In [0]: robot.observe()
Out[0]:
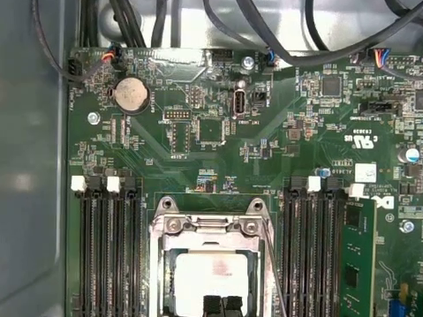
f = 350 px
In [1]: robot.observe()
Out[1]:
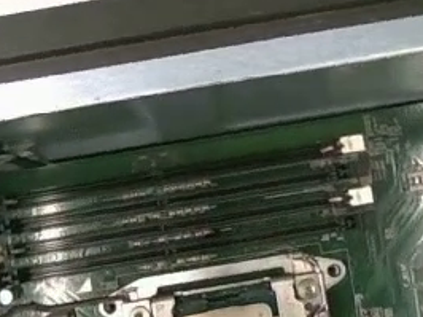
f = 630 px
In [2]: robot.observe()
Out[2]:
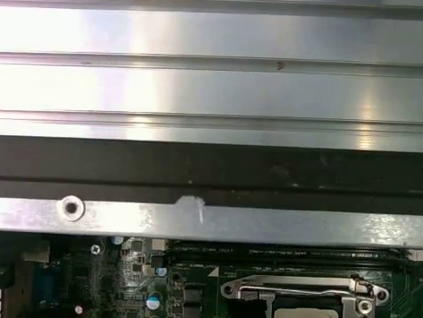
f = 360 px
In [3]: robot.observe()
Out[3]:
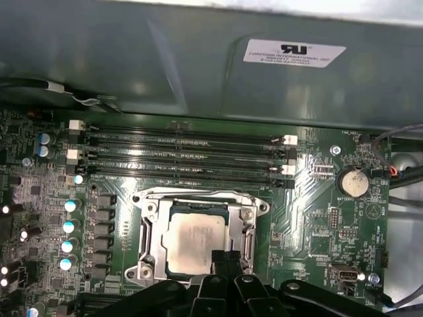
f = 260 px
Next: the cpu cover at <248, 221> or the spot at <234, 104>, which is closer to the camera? The spot at <234, 104>.
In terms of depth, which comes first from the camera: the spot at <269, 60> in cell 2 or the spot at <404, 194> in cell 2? The spot at <404, 194> in cell 2.
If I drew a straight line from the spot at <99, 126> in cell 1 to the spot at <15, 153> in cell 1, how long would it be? About 4.3 centimeters.
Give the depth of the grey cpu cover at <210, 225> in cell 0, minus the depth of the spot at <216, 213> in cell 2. 14.0 centimeters.
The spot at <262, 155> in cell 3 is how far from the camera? About 19.2 centimeters.
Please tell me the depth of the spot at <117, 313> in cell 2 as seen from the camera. About 21.4 centimeters.
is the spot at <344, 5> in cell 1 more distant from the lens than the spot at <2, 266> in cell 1 Nope.
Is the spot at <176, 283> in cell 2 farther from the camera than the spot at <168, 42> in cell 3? Yep.
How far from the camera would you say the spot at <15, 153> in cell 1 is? About 24.9 centimeters.
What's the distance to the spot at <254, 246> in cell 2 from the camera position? About 21.2 centimeters.
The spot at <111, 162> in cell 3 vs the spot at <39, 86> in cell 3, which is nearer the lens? The spot at <39, 86> in cell 3.
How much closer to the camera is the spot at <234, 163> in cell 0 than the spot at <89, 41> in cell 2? 3.5 centimeters.
